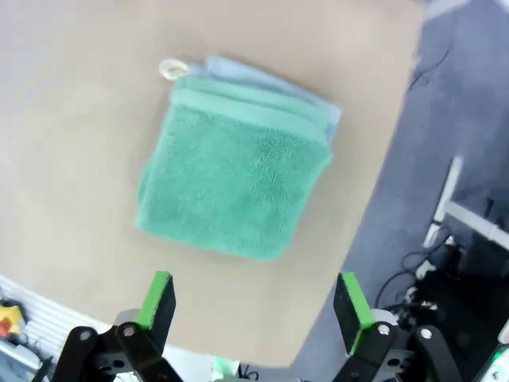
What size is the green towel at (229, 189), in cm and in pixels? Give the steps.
Actual size ~ 17.2 cm
Edges: (214, 249), (256, 89)
Size in the image = sqrt((256 - 214)**2 + (249 - 89)**2) = 165 px
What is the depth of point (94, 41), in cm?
28.2
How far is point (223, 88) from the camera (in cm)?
28.4
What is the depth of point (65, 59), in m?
0.29
